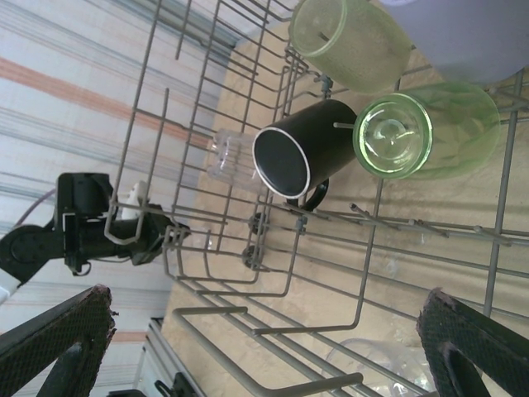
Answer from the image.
Prompt: Is the black mug too wide for a parallel gripper with a 0.05 m stroke?
(A) Yes
(B) No
Response: (A)

Prompt: Would you say the black mug is closer to the viewer than the dish rack near 265,255, or farther from the viewer?
(A) closer
(B) farther
Response: (A)

Prompt: in the photo, does the black mug have to go down or up to get to the dish rack near 265,255?
(A) down
(B) up
Response: (A)

